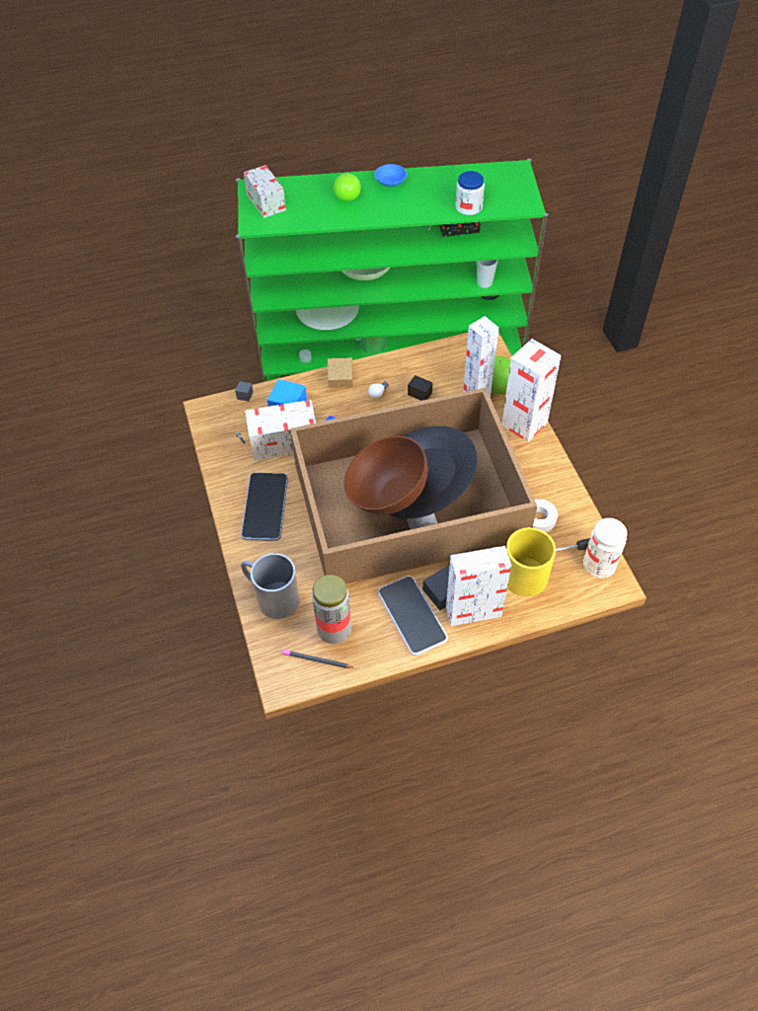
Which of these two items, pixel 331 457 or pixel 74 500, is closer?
pixel 331 457

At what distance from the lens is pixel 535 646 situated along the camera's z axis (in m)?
2.633

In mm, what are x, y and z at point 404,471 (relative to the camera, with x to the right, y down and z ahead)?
(49, -66, 1798)

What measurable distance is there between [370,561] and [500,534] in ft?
0.828

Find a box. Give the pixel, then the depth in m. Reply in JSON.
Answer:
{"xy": [340, 372], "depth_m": 2.019}

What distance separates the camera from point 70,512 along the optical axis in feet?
9.591

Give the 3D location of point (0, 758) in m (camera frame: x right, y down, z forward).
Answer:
(-1.005, 0.672, 2.469)

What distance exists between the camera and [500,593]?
162.7 centimetres

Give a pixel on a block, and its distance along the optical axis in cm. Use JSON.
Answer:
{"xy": [419, 388], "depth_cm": 198.1}

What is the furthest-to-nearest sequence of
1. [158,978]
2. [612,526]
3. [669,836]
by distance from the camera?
1. [669,836]
2. [158,978]
3. [612,526]

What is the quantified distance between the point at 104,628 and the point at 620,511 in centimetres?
159.4

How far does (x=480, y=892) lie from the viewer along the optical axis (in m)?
2.258

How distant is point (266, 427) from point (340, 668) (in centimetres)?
52.0

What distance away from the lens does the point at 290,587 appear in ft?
5.396

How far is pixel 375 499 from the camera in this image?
1.788 meters

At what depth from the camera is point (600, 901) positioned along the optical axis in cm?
224.0

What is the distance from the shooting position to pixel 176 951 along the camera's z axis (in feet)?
7.194

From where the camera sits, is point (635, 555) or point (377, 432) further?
point (635, 555)

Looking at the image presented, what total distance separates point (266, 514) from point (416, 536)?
330 mm
